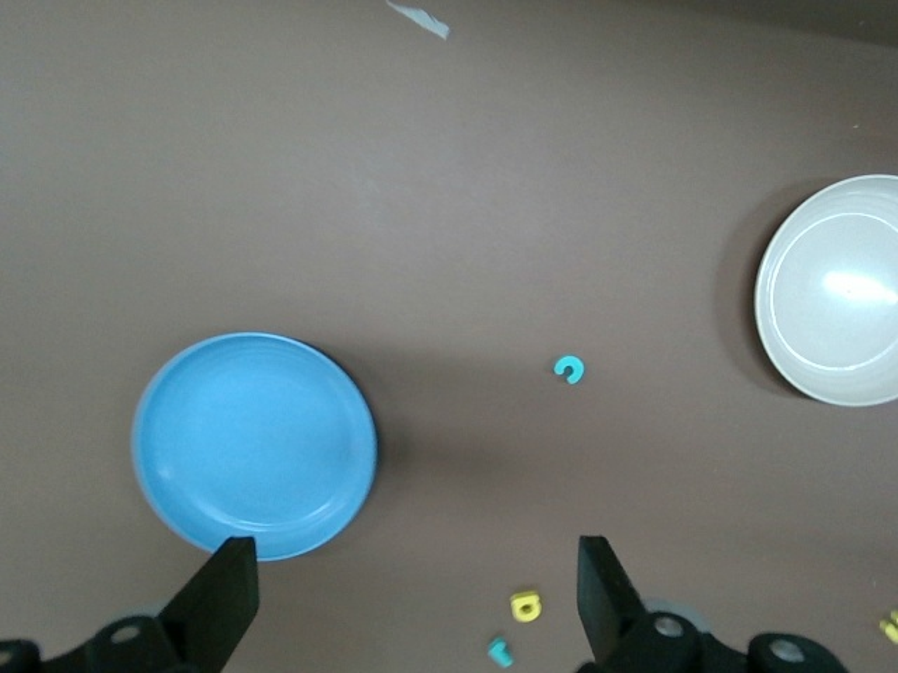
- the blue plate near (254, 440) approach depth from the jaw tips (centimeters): 30.2
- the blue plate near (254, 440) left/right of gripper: left
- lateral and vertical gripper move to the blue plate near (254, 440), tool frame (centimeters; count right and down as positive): [-16.2, 5.0]
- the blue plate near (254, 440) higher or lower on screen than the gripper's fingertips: higher
